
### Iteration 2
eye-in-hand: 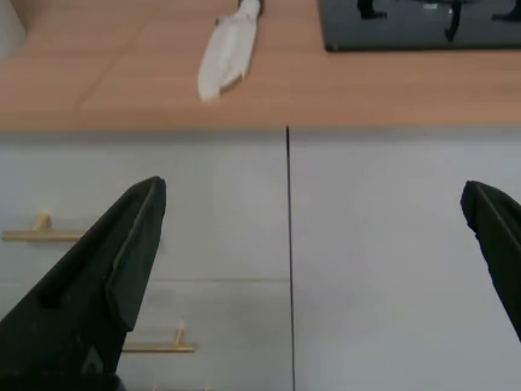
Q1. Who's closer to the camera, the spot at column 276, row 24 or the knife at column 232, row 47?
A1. knife at column 232, row 47

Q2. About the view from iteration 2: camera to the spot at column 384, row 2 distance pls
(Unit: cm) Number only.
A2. 44.6


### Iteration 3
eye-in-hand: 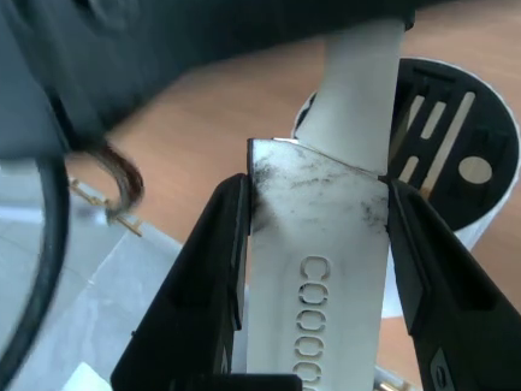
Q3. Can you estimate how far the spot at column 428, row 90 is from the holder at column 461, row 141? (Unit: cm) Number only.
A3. 5.0

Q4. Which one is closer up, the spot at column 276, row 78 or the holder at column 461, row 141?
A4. holder at column 461, row 141


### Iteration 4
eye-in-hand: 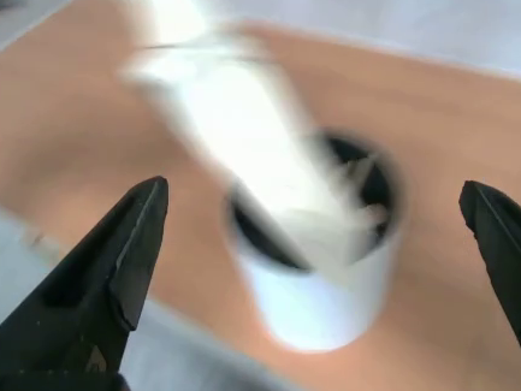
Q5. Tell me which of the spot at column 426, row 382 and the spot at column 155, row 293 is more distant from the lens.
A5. spot at column 155, row 293

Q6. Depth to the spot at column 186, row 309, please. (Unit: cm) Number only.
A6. 53.0

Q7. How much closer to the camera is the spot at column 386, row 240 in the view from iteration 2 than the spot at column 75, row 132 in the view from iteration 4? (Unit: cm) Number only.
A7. 39.4

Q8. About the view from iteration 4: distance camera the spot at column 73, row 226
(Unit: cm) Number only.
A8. 66.6


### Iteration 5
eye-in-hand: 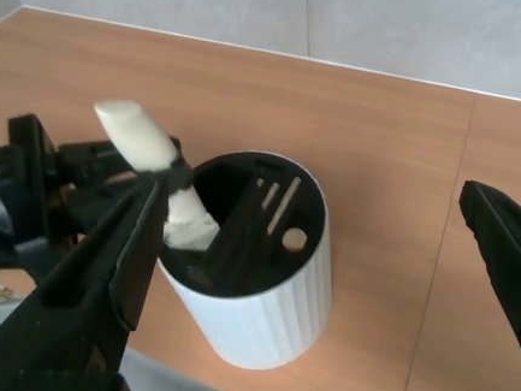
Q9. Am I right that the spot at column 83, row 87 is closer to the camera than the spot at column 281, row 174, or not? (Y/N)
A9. N

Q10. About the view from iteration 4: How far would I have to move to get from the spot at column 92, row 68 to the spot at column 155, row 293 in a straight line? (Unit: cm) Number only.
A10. 68.0

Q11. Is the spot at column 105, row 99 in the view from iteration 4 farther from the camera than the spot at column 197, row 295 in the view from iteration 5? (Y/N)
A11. Y

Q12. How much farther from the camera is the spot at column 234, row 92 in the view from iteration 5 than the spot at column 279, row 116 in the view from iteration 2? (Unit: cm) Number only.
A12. 50.1

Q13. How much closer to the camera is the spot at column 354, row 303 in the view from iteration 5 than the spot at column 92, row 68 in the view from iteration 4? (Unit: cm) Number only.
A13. 49.5

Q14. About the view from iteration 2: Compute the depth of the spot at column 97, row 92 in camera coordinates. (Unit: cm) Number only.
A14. 33.3

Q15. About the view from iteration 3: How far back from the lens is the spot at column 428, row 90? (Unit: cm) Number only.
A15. 29.0

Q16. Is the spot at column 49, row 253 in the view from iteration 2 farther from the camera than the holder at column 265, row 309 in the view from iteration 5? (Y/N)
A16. Y

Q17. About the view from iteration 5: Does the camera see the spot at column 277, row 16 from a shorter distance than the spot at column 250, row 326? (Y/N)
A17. N

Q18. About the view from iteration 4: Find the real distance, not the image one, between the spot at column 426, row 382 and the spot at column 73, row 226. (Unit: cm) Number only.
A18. 57.1

